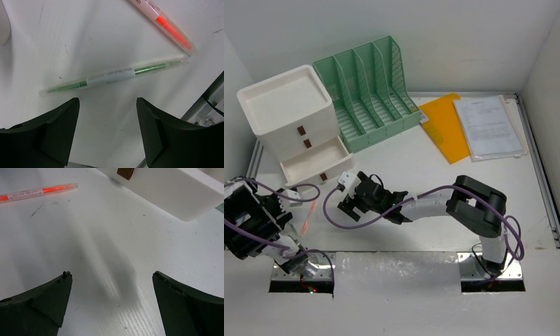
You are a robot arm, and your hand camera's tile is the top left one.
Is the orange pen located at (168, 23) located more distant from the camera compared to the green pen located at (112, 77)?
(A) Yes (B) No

(B) No

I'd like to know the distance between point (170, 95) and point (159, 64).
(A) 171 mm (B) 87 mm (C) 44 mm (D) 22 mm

(C) 44 mm

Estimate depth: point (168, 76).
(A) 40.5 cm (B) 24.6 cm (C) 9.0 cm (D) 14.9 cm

(D) 14.9 cm

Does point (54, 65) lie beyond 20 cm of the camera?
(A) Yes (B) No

(B) No

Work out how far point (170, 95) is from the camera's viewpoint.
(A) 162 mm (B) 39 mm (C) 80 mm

(A) 162 mm

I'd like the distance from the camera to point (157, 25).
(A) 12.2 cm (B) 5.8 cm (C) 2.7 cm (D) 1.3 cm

(A) 12.2 cm

